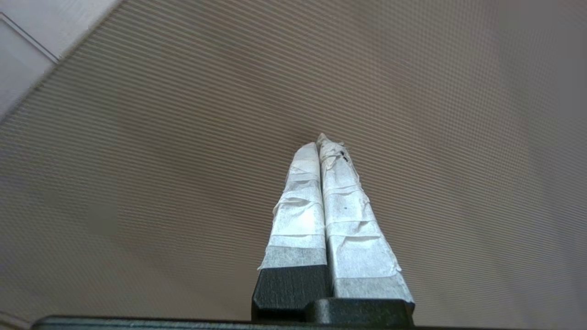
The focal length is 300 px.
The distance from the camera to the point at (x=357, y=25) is 17.3 centimeters.
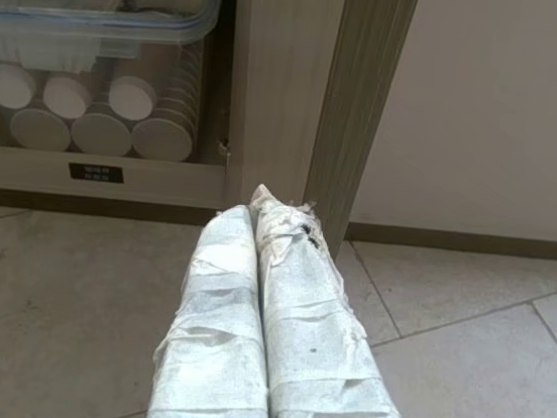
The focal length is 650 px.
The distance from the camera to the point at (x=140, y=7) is 79.6 centimeters.
